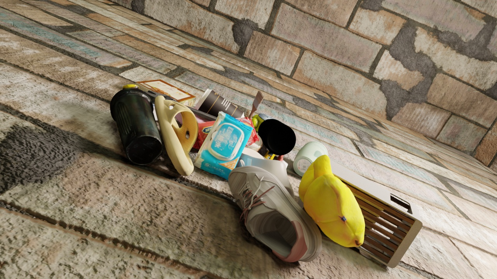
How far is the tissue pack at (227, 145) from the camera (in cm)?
80.5
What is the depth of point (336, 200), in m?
0.596
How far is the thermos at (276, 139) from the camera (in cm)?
106.4
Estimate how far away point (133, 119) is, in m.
0.719
